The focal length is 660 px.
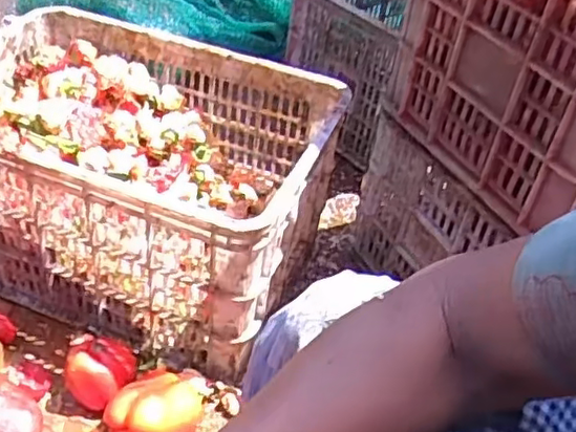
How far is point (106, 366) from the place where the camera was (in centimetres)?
81.1

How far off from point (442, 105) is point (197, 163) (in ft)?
1.251

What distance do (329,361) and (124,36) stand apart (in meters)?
0.818

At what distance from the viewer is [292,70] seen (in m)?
0.951

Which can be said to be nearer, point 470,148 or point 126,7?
point 470,148

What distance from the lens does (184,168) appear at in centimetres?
99.2

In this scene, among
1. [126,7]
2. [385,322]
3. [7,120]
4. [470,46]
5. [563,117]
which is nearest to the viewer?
[385,322]

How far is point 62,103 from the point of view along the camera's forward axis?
35.79 inches

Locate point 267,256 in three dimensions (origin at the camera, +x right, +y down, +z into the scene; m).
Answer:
(-0.025, 0.048, 0.785)

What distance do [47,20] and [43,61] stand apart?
0.425 ft

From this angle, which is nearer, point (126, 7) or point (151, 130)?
point (151, 130)

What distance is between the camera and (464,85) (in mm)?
780

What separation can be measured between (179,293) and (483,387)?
51.5 centimetres

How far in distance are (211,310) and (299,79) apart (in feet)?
1.191

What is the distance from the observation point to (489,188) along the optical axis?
2.564 feet

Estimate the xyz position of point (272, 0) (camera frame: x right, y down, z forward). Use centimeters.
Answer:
(-3.8, -52.2, 158.9)

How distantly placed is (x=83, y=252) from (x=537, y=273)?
649 mm

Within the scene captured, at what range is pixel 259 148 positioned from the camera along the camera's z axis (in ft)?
3.476

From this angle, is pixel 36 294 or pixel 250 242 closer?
pixel 250 242

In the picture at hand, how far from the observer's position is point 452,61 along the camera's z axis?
0.786 metres

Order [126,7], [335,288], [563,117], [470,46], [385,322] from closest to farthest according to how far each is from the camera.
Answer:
1. [385,322]
2. [335,288]
3. [563,117]
4. [470,46]
5. [126,7]

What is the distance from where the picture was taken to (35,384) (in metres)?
0.848

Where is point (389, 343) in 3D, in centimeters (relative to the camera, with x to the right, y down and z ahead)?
(5.1, 6.4, 33.6)
